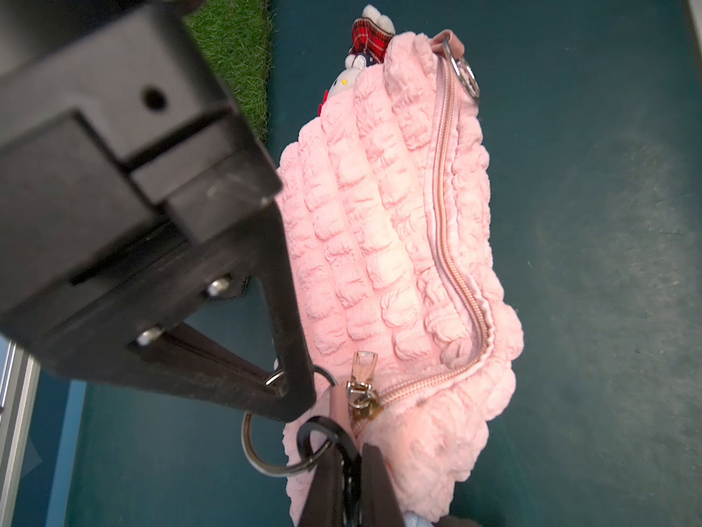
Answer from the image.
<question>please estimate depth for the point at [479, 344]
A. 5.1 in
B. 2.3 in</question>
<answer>A</answer>
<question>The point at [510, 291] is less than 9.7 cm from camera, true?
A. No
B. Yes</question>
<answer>A</answer>
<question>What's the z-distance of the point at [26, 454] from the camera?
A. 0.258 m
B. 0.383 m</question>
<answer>B</answer>
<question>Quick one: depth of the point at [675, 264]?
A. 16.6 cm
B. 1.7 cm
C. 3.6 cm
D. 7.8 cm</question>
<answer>A</answer>
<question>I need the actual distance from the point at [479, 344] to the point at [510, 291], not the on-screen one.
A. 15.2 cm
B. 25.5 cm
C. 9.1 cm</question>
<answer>C</answer>
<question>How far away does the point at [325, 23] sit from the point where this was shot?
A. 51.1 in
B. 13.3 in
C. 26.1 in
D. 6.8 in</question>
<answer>B</answer>
